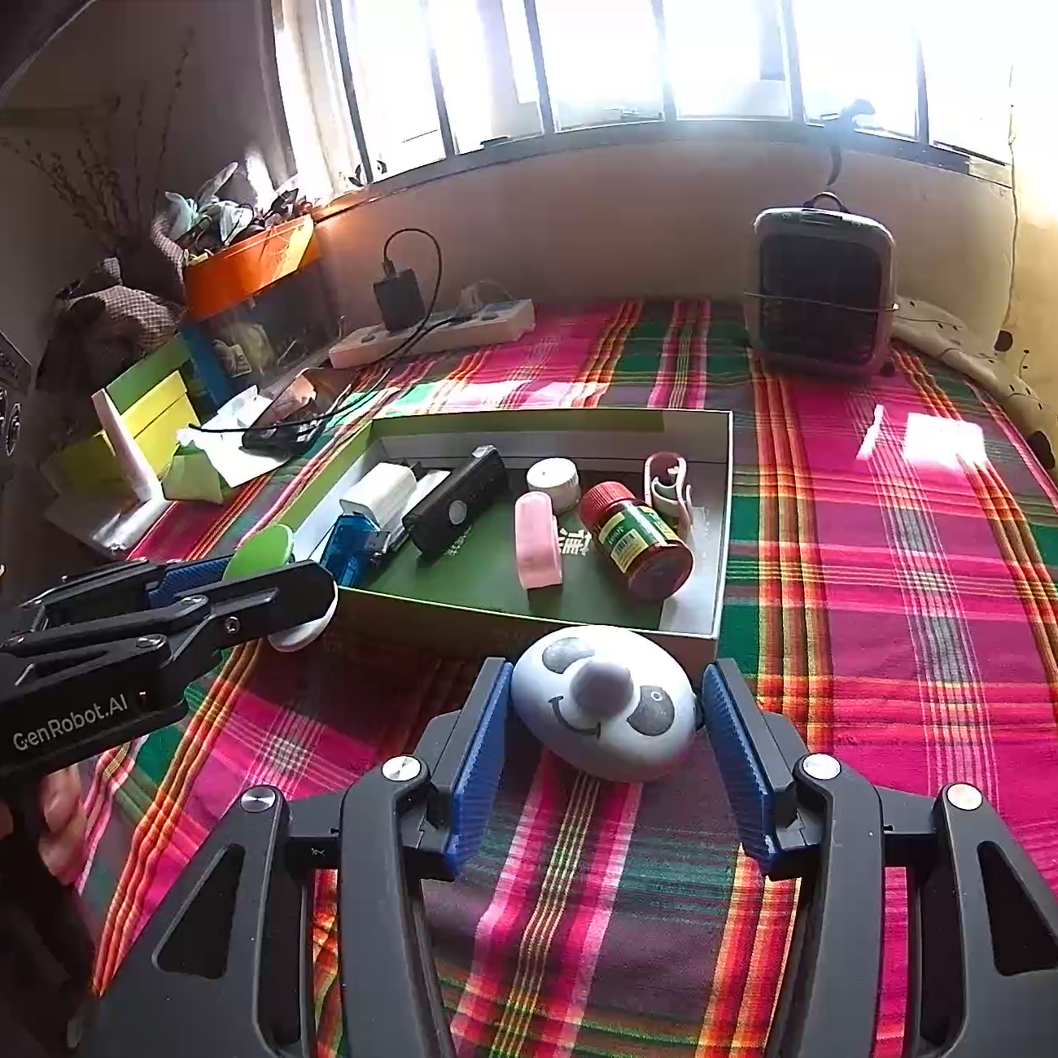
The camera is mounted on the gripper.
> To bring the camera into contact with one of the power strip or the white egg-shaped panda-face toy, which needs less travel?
The white egg-shaped panda-face toy
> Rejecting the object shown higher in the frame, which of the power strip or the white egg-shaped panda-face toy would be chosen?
The white egg-shaped panda-face toy
